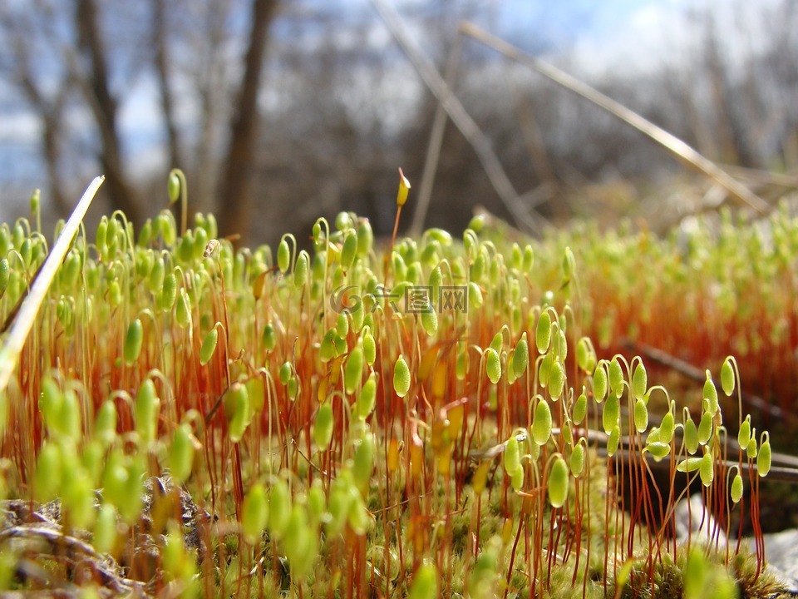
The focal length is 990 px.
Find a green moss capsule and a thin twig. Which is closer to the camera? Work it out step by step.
Green moss capsule: at (147, 412), depth ~ 5.6 cm
Thin twig: at (625, 117), depth ~ 11.0 cm
Compare the depths: 5.6 < 11.0
Answer: green moss capsule
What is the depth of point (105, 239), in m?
0.078
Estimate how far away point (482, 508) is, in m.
0.078
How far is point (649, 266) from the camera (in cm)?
12.6
